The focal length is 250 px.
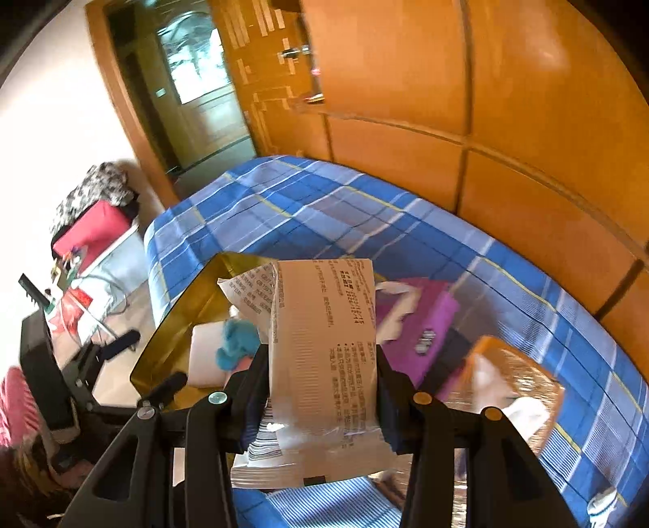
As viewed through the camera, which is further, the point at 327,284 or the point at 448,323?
the point at 448,323

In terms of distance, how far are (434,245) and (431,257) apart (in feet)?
0.098

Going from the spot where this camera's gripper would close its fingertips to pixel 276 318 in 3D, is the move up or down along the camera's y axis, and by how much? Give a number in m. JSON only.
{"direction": "up", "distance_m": 0.023}

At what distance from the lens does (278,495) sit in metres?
0.203

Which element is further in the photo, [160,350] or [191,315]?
[191,315]

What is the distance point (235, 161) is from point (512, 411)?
3.389m

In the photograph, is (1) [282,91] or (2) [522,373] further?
(1) [282,91]

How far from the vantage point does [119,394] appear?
0.888m

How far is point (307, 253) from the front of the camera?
1.439 ft

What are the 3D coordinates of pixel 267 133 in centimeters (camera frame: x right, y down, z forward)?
(-36.7, -107.8, 153.6)

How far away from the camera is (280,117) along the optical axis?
1.289m

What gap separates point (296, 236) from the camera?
0.472m

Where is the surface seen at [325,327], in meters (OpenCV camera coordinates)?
(0.002, 0.017, 0.097)

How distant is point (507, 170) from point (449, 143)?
11.9 centimetres

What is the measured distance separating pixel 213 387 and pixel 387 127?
22.68 inches

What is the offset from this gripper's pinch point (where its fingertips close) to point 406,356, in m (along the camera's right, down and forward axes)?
(0.057, 0.011, 0.024)

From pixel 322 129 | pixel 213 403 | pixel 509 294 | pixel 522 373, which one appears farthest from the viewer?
pixel 322 129

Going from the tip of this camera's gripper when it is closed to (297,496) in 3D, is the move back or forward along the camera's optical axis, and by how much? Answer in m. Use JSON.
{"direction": "forward", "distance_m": 0.071}

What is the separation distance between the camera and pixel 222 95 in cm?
252.3

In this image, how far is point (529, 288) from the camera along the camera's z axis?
0.980ft

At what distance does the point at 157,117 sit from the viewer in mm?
2132

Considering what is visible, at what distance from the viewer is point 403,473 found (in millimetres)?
199

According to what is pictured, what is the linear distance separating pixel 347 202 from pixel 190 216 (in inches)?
17.84

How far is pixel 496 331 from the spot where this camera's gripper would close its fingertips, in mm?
283

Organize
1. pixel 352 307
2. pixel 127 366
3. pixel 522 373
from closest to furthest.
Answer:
pixel 352 307
pixel 522 373
pixel 127 366

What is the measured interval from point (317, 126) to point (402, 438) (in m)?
0.742

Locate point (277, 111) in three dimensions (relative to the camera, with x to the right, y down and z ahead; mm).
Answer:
(-261, -1074, 1276)
